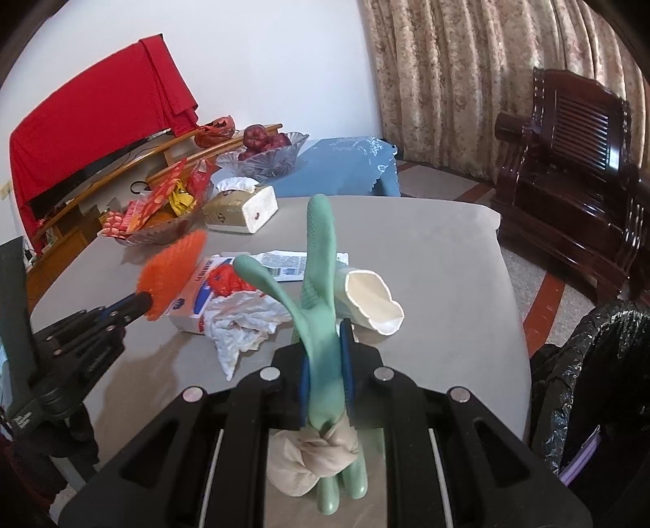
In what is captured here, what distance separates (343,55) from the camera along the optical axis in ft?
5.310

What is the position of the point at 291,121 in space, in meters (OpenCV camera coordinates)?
(-0.269, -1.140, 1.722)

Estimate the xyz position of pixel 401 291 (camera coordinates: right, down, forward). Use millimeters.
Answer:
(78, 26, 248)

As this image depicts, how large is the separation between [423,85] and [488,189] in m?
0.991

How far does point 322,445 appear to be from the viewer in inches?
3.18

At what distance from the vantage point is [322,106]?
1.797 m

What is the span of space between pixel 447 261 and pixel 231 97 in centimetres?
178.8

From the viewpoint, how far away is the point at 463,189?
1.488 metres

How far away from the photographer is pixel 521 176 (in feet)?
2.499

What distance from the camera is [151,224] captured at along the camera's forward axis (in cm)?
37.6

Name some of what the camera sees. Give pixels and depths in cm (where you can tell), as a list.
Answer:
- green rubber glove (321, 260): 13.1 cm
- dark wooden chair (569, 171)
- printed paper (284, 264): 30.2 cm
- crumpled white tissue (244, 321): 20.1 cm
- black trash bag (585, 386)
- crushed paper cup (372, 299): 18.6 cm

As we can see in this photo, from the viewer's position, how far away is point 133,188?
117.5 centimetres

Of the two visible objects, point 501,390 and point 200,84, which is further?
point 200,84

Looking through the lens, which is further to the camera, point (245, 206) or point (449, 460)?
point (245, 206)

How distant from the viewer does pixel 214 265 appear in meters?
0.290

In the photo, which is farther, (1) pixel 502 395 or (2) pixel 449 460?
(1) pixel 502 395

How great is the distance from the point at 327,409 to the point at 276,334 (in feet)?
0.495

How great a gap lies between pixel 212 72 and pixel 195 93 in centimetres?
18.7
